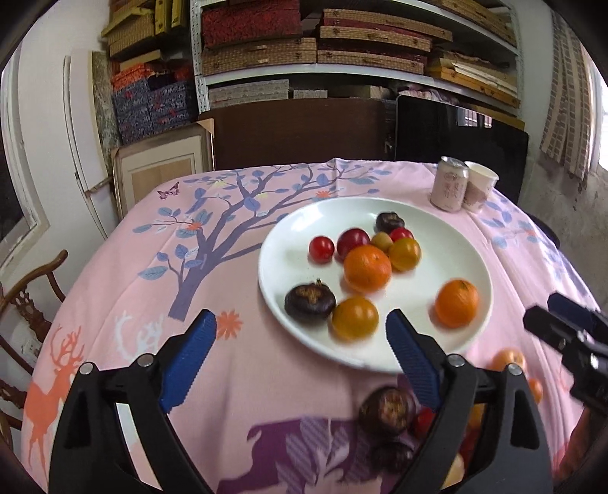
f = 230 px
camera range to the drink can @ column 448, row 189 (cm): 33.7
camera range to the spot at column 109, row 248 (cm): 29.7
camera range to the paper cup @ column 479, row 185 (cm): 31.7
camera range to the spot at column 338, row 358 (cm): 14.4
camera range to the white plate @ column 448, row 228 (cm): 26.6
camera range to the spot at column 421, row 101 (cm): 78.6
